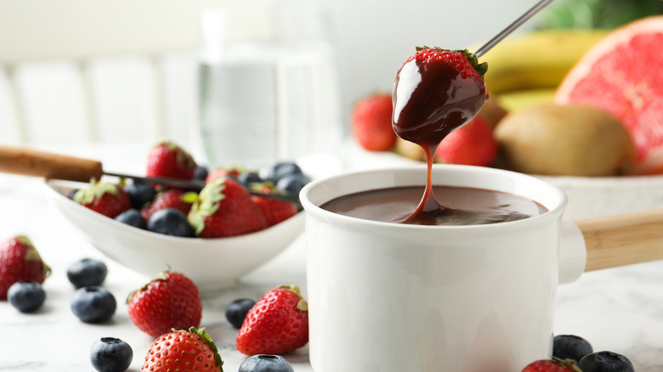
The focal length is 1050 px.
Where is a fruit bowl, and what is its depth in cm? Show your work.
Pixel: (171, 249)
Edges: (53, 203), (270, 259)
Span in the image = sqrt((270 - 53)**2 + (259 - 203)**2) = 224 px
Physical span ~ 9.6 cm
Depth = focal length * physical span / span in the image = 1050 * 9.6 / 224 = 45.0 cm
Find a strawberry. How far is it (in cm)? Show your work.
Pixel: (437, 94)
Edges: (400, 137), (472, 53)
Span in the image = sqrt((472 - 400)**2 + (137 - 53)**2) = 111 px
Physical span ~ 3.8 cm
Depth = focal length * physical span / span in the image = 1050 * 3.8 / 111 = 35.9 cm
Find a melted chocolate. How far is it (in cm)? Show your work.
Pixel: (447, 194)
Edges: (323, 205), (546, 210)
Span in the image = sqrt((546 - 323)**2 + (210 - 205)**2) = 223 px
Physical span ~ 8.3 cm
Depth = focal length * physical span / span in the image = 1050 * 8.3 / 223 = 39.1 cm
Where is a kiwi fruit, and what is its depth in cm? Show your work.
Pixel: (564, 141)
Edges: (495, 134), (634, 148)
Span in the image = sqrt((634 - 495)**2 + (148 - 134)**2) = 140 px
Physical span ~ 7.7 cm
Depth = focal length * physical span / span in the image = 1050 * 7.7 / 140 = 57.8 cm
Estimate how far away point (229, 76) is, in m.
0.659
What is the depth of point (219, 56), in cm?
67.4
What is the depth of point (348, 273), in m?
0.362
